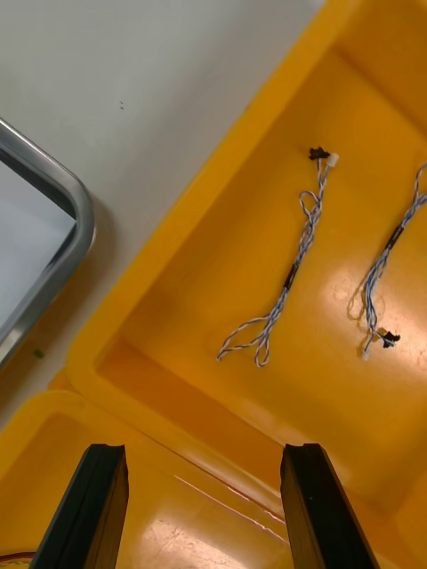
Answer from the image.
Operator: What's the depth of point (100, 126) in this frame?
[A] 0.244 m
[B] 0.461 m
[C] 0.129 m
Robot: A
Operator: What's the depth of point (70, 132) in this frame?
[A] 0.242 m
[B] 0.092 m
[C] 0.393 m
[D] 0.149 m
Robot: A
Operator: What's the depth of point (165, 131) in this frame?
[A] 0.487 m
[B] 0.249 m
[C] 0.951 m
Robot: B
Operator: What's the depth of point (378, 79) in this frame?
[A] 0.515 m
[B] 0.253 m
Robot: B
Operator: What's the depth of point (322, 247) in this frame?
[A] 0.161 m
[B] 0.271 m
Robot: B
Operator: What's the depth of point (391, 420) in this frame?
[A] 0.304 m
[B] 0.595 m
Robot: A
